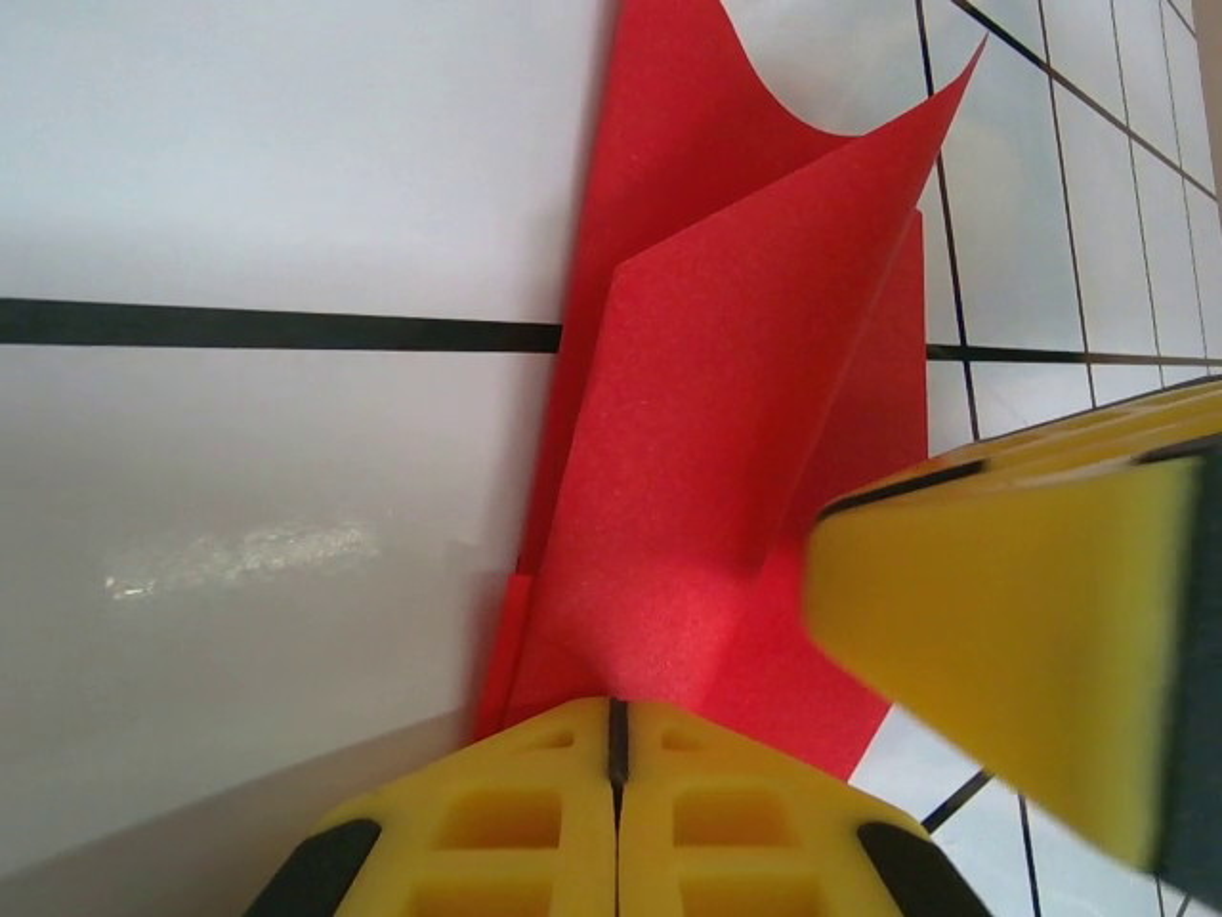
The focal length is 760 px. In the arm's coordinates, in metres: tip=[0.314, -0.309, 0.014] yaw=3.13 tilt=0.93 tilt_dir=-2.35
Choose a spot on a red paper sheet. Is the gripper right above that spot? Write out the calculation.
Red paper sheet: at (745, 230)
Where the gripper would land: (578, 729)
Offset right in the picture ≈ 0.015 m
Offset up in the picture ≈ 0.068 m
Picture right, in the arm's axes = (cos(yaw), sin(yaw)) = (cos(3.13), sin(3.13)) = (-1.000, 0.012)
Picture up, in the arm's axes = (-sin(yaw), cos(yaw)) = (-0.012, -1.000)
Move = offset right × picture right + offset up × picture up = 0.015 × (-1.000, 0.012) + 0.068 × (-0.012, -1.000) = (-0.016, -0.068) m
Goal = tip + move = (0.314, -0.309) + (-0.016, -0.068) = (0.298, -0.377) m
Length of the move = √((-0.016)² + (-0.068)²) = 0.070 m
Lined up (within 0.02 m)? 0.070 ≥ 0.02, so no
